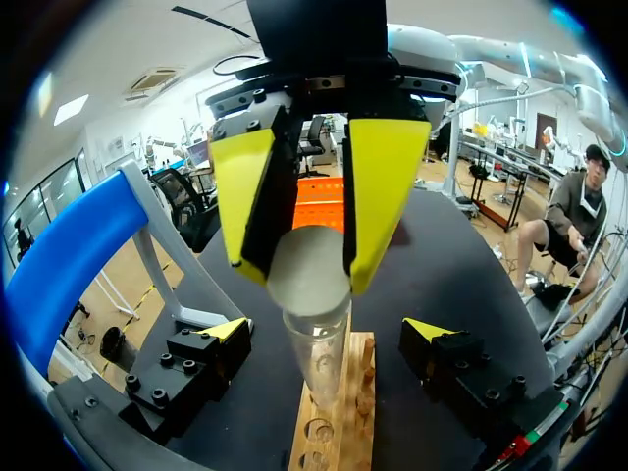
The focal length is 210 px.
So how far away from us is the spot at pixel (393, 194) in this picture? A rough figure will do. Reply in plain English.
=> The z-distance from the camera to the spot at pixel (393, 194) is 0.07 m.
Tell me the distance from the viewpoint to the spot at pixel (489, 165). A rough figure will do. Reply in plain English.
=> Measured from the camera, the spot at pixel (489, 165) is 3.12 m away.
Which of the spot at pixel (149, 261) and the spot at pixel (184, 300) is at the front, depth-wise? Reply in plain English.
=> Checking the spot at pixel (149, 261) against the spot at pixel (184, 300), the one with less depth is the spot at pixel (149, 261).
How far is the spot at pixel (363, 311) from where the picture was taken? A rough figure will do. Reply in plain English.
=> The camera depth at the spot at pixel (363, 311) is 0.30 m.
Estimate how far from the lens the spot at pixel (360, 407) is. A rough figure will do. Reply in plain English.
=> The estimated depth of the spot at pixel (360, 407) from the camera is 0.17 m.
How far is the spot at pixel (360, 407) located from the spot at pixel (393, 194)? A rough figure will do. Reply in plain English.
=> Taking depth into account, the spot at pixel (360, 407) and the spot at pixel (393, 194) are 0.22 m apart.
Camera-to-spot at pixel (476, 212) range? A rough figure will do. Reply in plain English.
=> The camera depth at the spot at pixel (476, 212) is 1.82 m.
